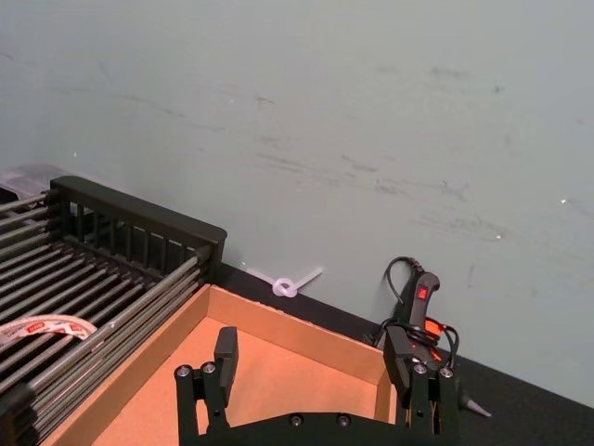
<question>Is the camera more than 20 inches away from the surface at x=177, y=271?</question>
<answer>No.</answer>
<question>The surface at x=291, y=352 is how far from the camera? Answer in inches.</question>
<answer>14.5 inches.</answer>
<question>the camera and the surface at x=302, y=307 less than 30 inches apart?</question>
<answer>Yes.</answer>
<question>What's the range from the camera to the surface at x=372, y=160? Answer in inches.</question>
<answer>14.9 inches.</answer>
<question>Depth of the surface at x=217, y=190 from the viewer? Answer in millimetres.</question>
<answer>454 millimetres.</answer>
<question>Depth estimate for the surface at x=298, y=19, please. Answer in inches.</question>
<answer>14.1 inches.</answer>
